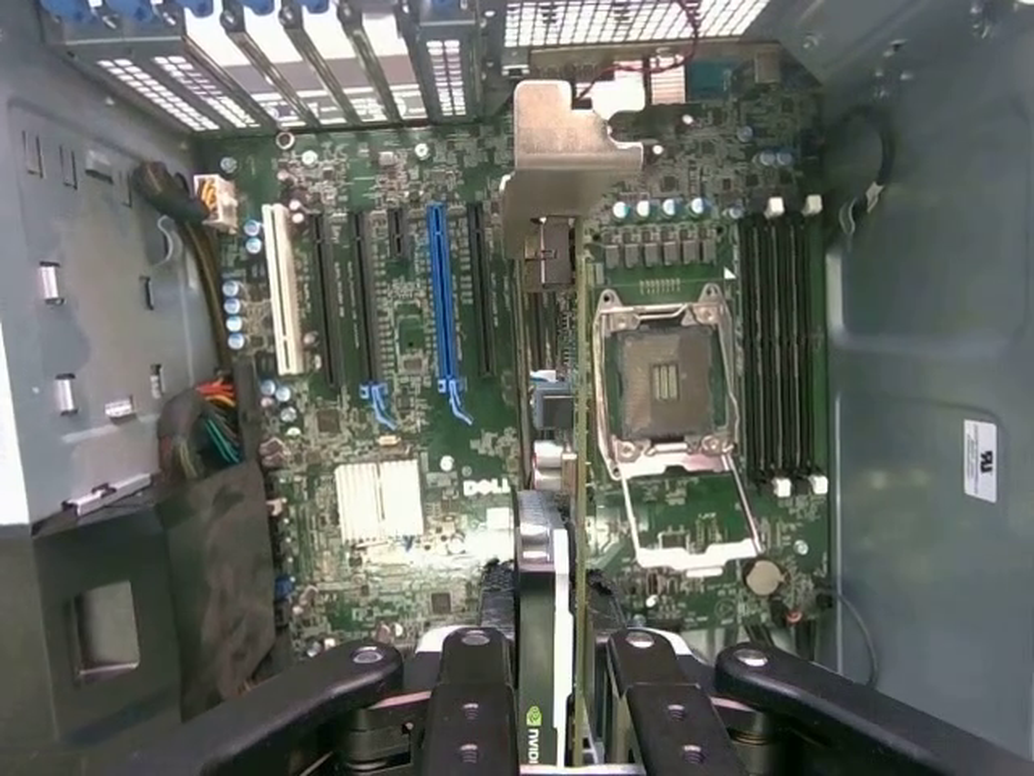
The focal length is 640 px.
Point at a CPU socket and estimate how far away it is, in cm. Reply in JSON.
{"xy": [663, 380], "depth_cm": 34.5}
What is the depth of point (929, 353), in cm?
26.7
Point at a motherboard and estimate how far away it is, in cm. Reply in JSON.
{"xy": [406, 406], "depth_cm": 34.1}
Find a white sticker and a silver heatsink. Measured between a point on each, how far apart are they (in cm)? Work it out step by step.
White sticker: pixel (981, 461), depth ≈ 24.1 cm
Silver heatsink: pixel (380, 500), depth ≈ 34.2 cm
Offset in the image plane ≈ 25.3 cm
Depth offset = 34.2 - 24.1 = 10.1 cm
Distance = √(offset in the image plane² + depth offset²) = √(25.3² + 10.1²) = 27.2 cm
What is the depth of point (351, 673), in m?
0.092
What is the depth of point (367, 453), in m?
0.343
